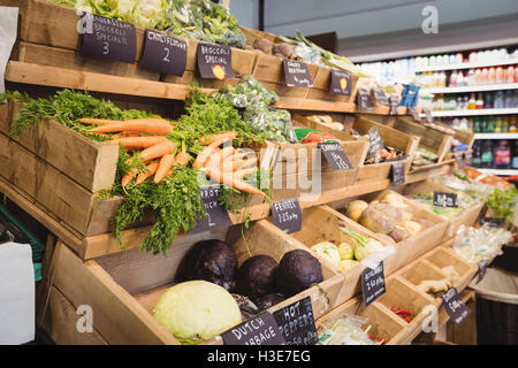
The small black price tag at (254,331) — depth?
approx. 96.1 cm
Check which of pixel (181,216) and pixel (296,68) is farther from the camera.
pixel (296,68)
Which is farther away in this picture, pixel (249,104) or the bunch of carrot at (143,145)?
pixel (249,104)
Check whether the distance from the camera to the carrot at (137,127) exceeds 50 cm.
yes
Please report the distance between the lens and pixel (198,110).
approx. 127.6 cm
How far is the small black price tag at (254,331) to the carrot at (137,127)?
approx. 51.0 cm
